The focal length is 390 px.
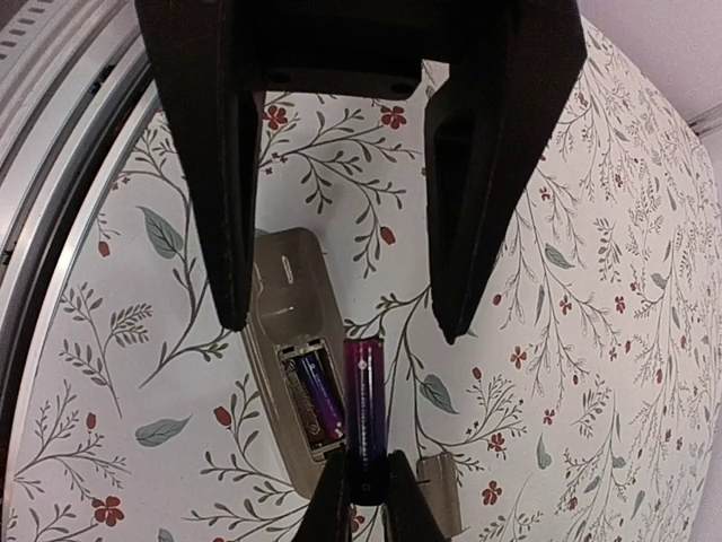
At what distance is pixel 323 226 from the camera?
208 mm

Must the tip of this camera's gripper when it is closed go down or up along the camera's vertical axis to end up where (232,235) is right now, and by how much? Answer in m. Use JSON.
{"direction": "up", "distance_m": 0.059}

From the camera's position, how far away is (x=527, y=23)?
6.4 centimetres

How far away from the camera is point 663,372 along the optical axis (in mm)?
302

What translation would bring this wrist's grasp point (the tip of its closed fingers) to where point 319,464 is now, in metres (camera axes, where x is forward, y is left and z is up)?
(0.071, 0.021, -0.040)

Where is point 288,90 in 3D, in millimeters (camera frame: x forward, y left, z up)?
(119, 25, 60)

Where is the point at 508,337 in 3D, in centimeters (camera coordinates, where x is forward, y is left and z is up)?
(23.7, -9.5, -4.5)

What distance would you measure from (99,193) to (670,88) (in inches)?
31.39

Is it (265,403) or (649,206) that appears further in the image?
(649,206)

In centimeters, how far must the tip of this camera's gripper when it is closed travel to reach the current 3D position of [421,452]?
12.6

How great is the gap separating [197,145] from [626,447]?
38.3 centimetres

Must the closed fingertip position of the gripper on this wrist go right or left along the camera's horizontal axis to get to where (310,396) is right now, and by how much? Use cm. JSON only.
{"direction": "left", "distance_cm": 2.5}

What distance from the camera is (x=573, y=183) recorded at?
0.957ft

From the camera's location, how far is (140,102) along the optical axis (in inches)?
7.32

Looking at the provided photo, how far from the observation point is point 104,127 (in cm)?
17.9

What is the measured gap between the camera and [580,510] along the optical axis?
23.6 cm

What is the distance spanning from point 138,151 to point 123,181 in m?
0.019

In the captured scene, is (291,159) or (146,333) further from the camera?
(291,159)

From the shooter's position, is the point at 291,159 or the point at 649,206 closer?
the point at 291,159

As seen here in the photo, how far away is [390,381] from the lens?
205mm

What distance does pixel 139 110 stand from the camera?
0.185 metres

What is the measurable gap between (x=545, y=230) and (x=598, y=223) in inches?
3.00

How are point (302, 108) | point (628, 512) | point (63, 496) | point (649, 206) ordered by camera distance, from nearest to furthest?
point (63, 496)
point (302, 108)
point (628, 512)
point (649, 206)

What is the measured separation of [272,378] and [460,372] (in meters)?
0.114

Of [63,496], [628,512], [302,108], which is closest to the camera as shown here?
[63,496]

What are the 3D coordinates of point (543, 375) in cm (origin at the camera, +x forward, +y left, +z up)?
(24.2, -12.6, -7.5)

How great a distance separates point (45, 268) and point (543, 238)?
1.059ft
